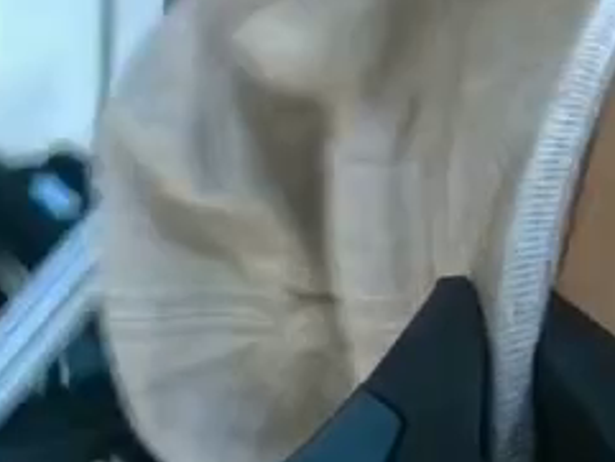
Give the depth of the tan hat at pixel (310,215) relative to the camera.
21.1 centimetres

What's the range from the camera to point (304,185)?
20.9 centimetres

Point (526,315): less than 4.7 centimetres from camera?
no

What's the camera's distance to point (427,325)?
8.9 centimetres

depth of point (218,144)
21.3 centimetres

